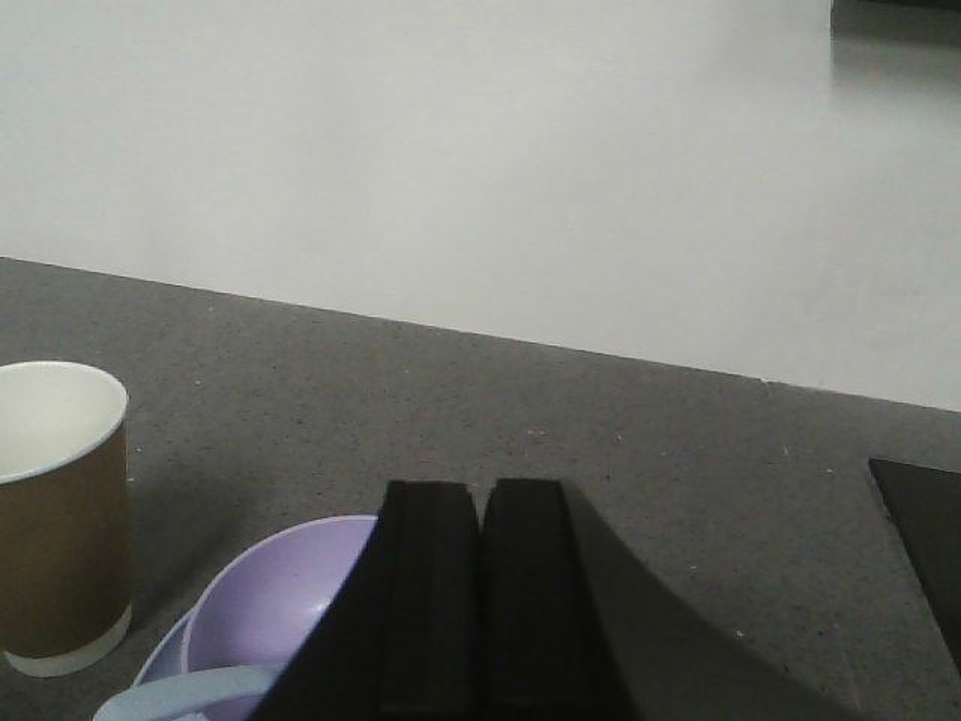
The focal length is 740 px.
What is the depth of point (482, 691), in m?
0.071
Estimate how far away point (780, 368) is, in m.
0.651
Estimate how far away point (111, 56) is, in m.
0.643
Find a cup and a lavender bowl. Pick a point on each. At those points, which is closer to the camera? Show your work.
Cup: pixel (65, 514), depth ≈ 31.5 cm
Lavender bowl: pixel (265, 601), depth ≈ 35.8 cm
Depths: 31.5 < 35.8
Answer: cup
